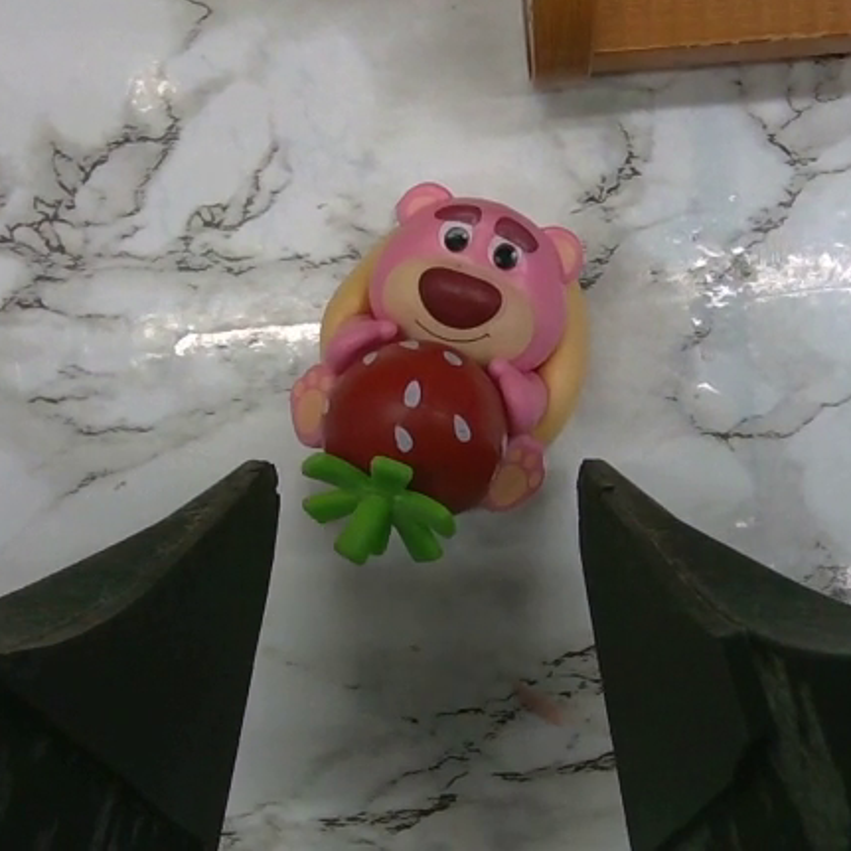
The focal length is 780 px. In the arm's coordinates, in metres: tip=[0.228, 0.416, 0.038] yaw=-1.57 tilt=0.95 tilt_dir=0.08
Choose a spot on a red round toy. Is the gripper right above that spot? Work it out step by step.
Red round toy: at (415, 405)
Where the gripper would land: (425, 483)
Error right in the picture ≈ 0.004 m
Error up in the picture ≈ 0.014 m
Picture right, in the arm's axes = (cos(yaw), sin(yaw)) = (cos(-1.57), sin(-1.57)) = (0.001, -1.000)
Picture up, in the arm's axes = (-sin(yaw), cos(yaw)) = (1.000, 0.001)
Move = error right × picture right + error up × picture up = 0.004 × (0.001, -1.000) + 0.014 × (1.000, 0.001) = (0.014, -0.004) m
Goal = tip + move = (0.228, 0.416) + (0.014, -0.004) = (0.242, 0.412) m
Length of the move = √(0.014² + (-0.004)²) = 0.015 m
Lined up (within 0.02 m)? 0.015 < 0.02, so yes
